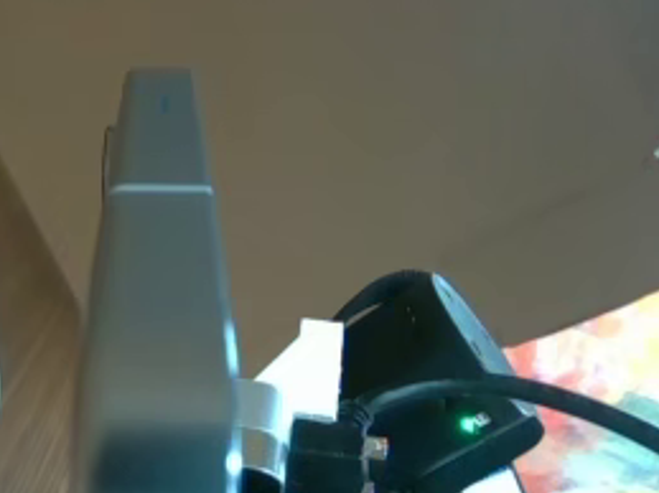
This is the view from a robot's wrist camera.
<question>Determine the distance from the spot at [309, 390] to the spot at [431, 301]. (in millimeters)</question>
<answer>Roughly 97 millimeters in a straight line.</answer>
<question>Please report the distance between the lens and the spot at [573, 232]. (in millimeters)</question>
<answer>Around 962 millimeters.</answer>
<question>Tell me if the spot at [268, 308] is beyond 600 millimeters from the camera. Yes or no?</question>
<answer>yes</answer>
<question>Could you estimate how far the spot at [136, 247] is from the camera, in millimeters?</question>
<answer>75 millimeters from the camera.</answer>
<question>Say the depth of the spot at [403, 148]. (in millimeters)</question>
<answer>921 millimeters from the camera.</answer>
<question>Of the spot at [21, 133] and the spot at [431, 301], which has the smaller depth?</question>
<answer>The spot at [431, 301], by the look of it.</answer>
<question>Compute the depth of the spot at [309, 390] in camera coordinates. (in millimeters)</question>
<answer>It's roughly 189 millimeters from the lens.</answer>
